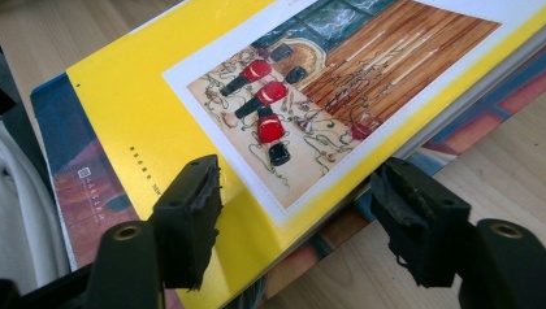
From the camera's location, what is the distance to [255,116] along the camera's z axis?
125 millimetres

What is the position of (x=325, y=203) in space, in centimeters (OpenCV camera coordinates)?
(1.9, 1.7, 10.1)

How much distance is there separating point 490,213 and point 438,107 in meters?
0.092

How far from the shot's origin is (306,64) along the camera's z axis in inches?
5.29

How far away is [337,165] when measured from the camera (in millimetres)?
107

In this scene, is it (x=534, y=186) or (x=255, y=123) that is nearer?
(x=255, y=123)

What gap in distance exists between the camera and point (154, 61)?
148 mm

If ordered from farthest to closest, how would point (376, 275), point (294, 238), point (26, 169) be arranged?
point (26, 169) → point (376, 275) → point (294, 238)

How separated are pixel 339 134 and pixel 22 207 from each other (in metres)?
0.240

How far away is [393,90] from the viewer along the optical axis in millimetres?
118

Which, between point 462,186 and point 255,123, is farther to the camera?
point 462,186

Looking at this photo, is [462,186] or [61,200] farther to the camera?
[462,186]

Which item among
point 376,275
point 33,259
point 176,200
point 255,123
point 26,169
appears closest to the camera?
point 176,200

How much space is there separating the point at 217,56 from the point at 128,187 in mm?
76

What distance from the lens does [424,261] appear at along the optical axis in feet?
0.214

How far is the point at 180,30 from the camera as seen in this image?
6.32 inches

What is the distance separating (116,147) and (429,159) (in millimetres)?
135

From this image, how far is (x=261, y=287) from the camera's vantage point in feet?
0.342

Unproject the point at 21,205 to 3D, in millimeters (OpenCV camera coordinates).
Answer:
(-189, 39, 210)

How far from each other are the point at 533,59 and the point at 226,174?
0.478 feet

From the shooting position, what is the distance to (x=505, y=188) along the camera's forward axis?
0.163 m

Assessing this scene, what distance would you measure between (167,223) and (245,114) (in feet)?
0.237

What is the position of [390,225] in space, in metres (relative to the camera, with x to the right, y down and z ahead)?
(0.033, 0.020, 0.079)
